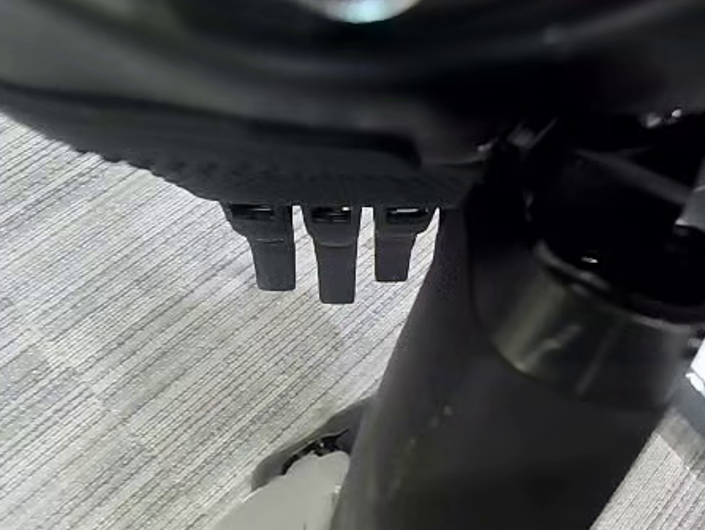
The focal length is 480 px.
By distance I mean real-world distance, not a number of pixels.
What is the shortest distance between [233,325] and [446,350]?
1.502ft

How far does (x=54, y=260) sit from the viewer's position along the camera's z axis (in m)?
0.51

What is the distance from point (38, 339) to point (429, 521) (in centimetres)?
51.9

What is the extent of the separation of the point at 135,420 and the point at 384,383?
46.7 cm

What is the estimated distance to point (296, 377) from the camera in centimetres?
49.5

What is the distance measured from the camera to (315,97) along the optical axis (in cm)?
5.9

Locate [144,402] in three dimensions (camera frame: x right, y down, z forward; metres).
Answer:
(-0.206, 0.137, 0.483)

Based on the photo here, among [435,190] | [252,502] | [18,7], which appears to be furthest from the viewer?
[252,502]

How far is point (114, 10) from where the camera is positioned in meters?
0.05

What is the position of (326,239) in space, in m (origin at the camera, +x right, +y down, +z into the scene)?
(-0.007, -0.007, 0.133)

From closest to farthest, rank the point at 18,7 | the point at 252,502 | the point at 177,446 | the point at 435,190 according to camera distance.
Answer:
the point at 18,7
the point at 435,190
the point at 252,502
the point at 177,446

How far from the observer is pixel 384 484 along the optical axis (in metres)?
0.08

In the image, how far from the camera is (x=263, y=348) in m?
0.50

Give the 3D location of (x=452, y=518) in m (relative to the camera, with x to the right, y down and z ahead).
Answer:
(0.017, 0.042, 0.076)

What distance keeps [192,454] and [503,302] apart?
485 mm

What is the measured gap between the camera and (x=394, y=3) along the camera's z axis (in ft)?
0.17

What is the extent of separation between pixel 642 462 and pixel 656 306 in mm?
534

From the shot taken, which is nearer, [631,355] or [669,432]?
[631,355]

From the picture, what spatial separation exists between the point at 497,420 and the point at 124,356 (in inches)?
19.52

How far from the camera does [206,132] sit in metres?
0.06

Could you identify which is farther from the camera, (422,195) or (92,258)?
(92,258)

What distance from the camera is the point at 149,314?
19.74 inches
